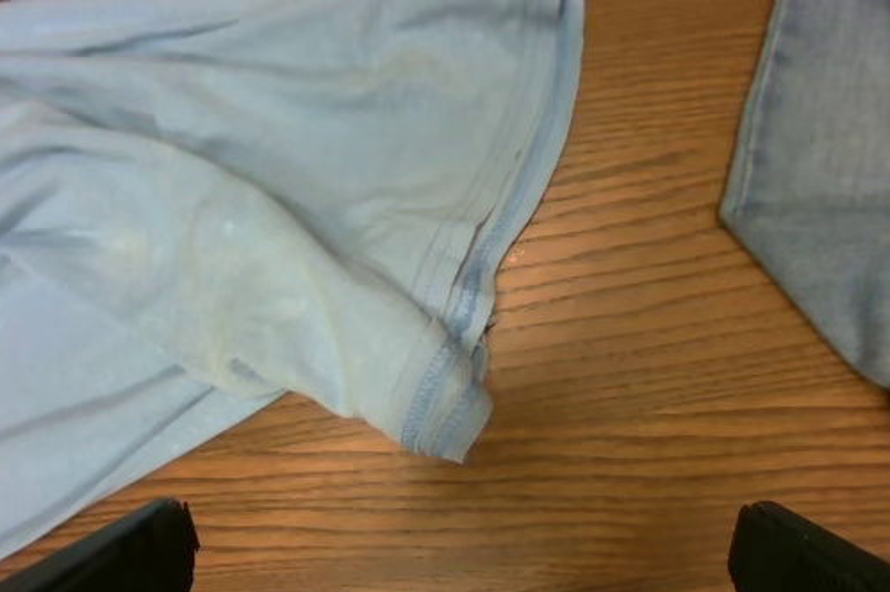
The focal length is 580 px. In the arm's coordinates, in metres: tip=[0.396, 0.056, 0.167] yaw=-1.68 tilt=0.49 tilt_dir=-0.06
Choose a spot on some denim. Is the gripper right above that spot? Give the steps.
Denim: pixel (878, 214)
Spot straight below the gripper: (474, 417)
Gap right in the picture ~ 0.175 m
Gap up in the picture ~ 0.090 m
Picture right, in the arm's axes = (cos(yaw), sin(yaw)) = (cos(-1.68), sin(-1.68)) = (-0.109, -0.994)
Picture up, in the arm's axes = (-sin(yaw), cos(yaw)) = (0.994, -0.109)
Move = gap right * picture right + gap up * picture up = 0.175 * (-0.109, -0.994) + 0.090 * (0.994, -0.109) = (0.070, -0.184) m
Goal = tip + move = (0.396, 0.056) + (0.070, -0.184) = (0.466, -0.128) m
Length of the move = sqrt(0.070**2 + (-0.184)**2) = 0.197 m
Lined up (within 0.02 m)? 0.197 >= 0.02, so no
